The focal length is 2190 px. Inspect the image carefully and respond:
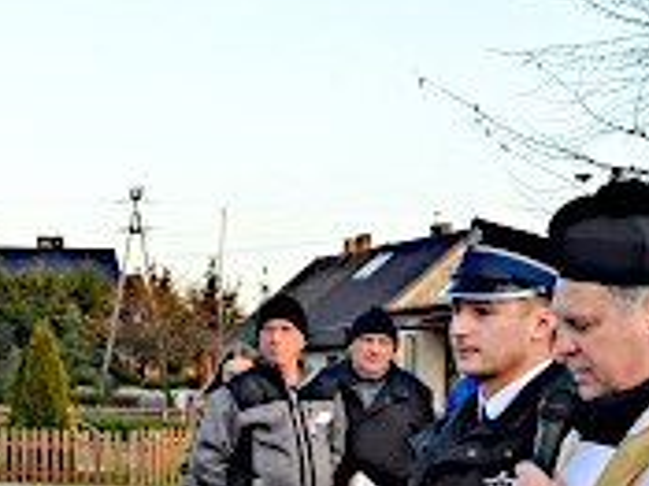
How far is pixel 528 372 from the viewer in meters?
4.95

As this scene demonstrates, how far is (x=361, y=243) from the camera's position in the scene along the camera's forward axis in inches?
2773

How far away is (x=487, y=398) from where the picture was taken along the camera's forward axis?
5.00m

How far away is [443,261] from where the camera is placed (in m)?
53.4

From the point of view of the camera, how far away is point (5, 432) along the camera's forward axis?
127 ft

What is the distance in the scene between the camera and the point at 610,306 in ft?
12.2

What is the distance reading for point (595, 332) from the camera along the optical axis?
3743 mm

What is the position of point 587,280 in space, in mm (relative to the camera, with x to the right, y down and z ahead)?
(421, 63, 3719)

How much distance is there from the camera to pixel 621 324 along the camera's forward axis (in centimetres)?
372

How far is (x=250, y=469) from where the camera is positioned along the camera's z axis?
8.83 m

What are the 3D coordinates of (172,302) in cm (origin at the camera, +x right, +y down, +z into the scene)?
(-493, 192, 7219)
